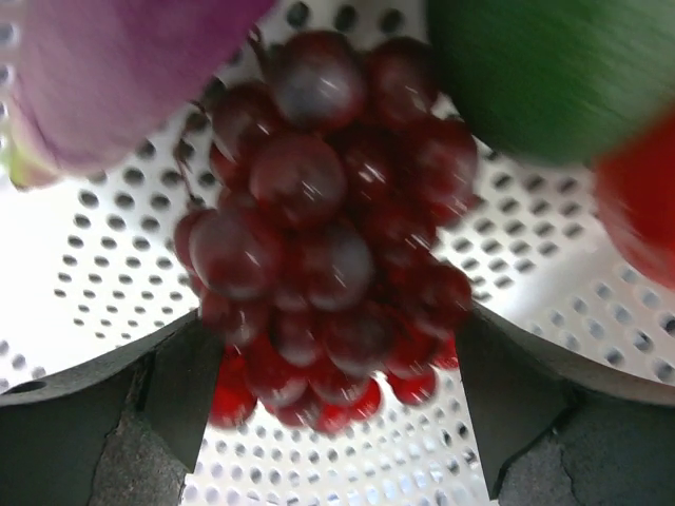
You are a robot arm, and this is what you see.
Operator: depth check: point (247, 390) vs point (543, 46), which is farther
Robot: point (247, 390)
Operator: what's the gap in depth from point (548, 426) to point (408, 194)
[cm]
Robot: 2.5 cm
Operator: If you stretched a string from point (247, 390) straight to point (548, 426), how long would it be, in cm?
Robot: 9.4 cm
